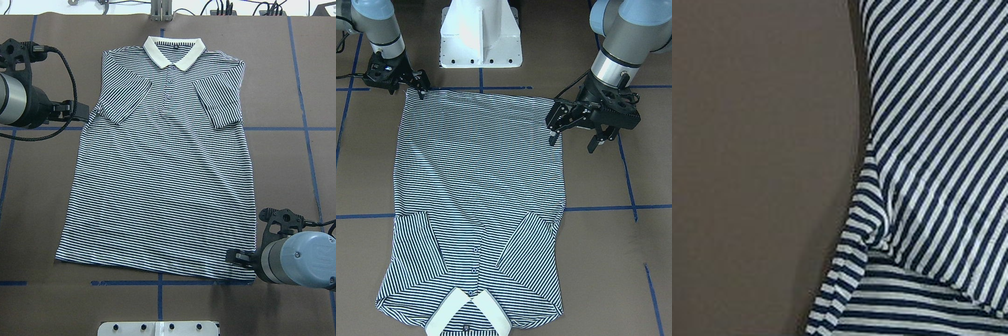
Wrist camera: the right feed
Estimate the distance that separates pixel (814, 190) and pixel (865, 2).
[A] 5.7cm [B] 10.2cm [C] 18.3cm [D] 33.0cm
B
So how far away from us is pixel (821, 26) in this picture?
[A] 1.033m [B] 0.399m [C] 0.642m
B
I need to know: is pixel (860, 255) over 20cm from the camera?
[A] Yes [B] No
A
